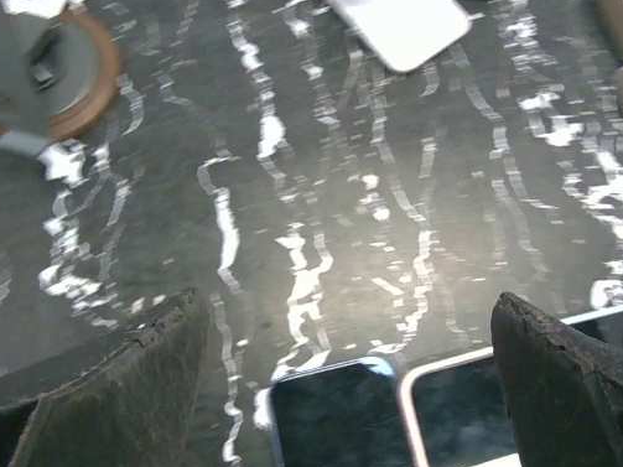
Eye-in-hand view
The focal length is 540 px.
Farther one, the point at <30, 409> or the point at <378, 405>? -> The point at <378, 405>
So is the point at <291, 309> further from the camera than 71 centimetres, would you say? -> No
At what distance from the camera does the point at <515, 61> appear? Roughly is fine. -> About 36 centimetres
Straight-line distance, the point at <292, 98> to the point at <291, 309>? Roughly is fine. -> About 13 centimetres
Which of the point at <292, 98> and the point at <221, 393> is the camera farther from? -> The point at <292, 98>
